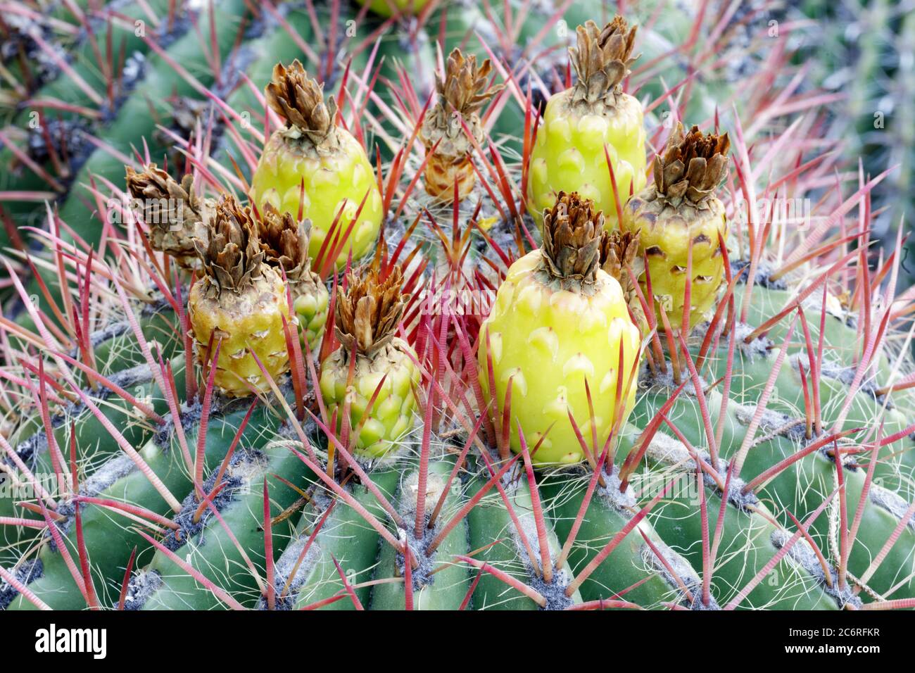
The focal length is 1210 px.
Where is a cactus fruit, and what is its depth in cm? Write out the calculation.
Position in the image: (562, 338)
Endpoints: (554, 462), (567, 194)
Apparent size = sqrt((567 - 554)**2 + (462 - 194)**2) = 268 px
Real size ~ 5.5 cm
Depth = focal length * real size / apparent size = 1210 * 5.5 / 268 = 24.8 cm
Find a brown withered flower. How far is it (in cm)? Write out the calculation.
Position in the image: (169, 212)
Endpoints: (145, 167), (200, 267)
Apparent size = sqrt((200 - 145)**2 + (267 - 167)**2) = 114 px
Real size ~ 2.7 cm
Depth = focal length * real size / apparent size = 1210 * 2.7 / 114 = 28.7 cm
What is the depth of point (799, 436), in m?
0.275
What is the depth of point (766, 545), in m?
0.259
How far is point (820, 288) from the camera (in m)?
0.329
